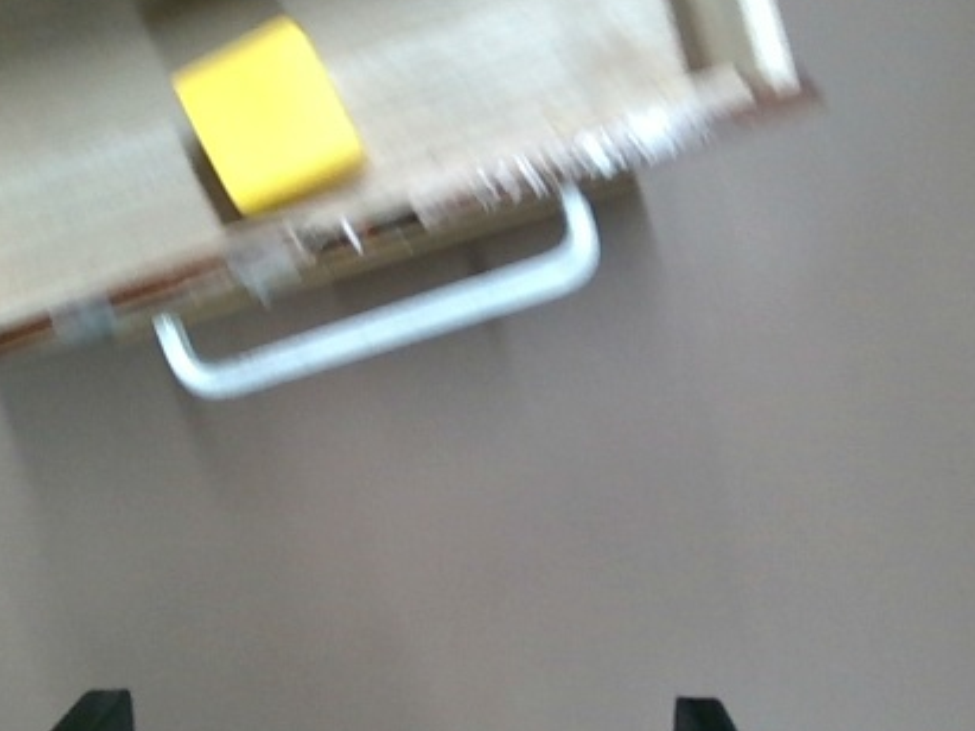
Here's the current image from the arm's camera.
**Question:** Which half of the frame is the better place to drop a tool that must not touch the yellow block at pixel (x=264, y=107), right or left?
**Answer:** right

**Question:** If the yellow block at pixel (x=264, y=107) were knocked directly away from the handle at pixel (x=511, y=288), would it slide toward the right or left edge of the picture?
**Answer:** left

